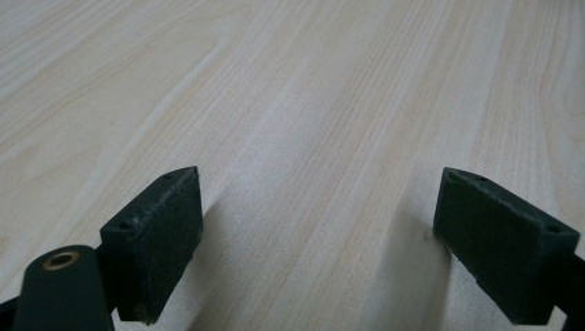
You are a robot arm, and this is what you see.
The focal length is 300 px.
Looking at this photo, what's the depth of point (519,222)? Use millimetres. It's 63 millimetres away.
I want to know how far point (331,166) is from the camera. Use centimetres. 11.7 centimetres.
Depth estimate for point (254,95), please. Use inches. Somewhere near 5.2 inches.
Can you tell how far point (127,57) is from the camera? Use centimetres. 14.3 centimetres from the camera.
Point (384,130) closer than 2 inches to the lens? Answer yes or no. no
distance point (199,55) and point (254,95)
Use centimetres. Close to 3.8 centimetres.
